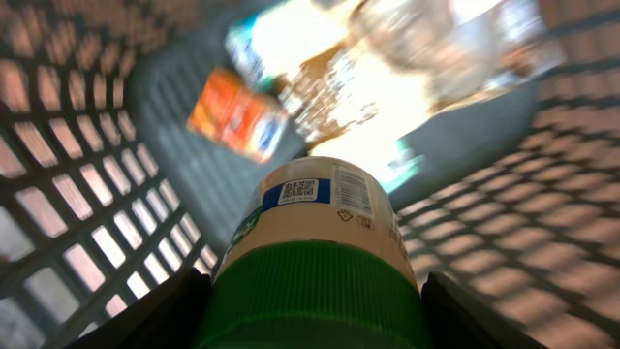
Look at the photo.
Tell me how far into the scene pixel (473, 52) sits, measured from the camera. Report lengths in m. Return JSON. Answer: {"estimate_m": 0.283}
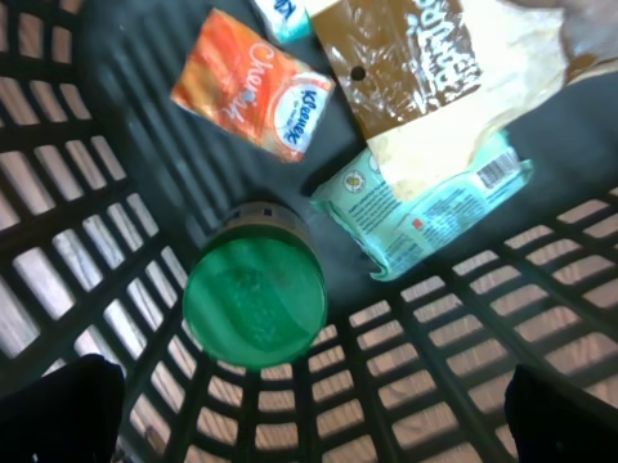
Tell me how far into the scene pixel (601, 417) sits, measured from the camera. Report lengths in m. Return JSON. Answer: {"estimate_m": 0.068}
